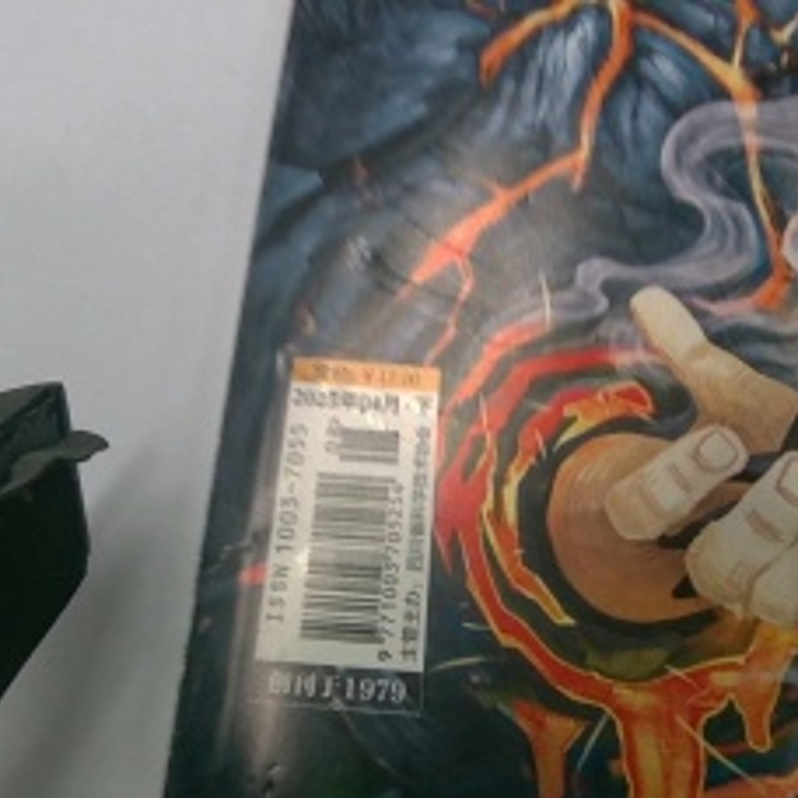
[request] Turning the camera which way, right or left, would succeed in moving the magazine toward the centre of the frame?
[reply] right
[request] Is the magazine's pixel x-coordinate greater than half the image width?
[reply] yes
